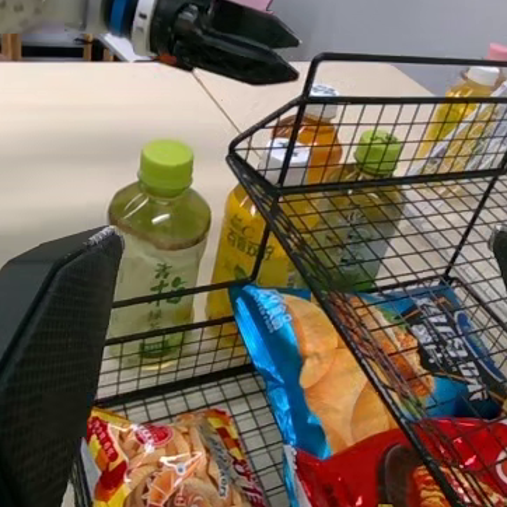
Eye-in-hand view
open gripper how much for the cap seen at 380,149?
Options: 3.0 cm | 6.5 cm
3.0 cm

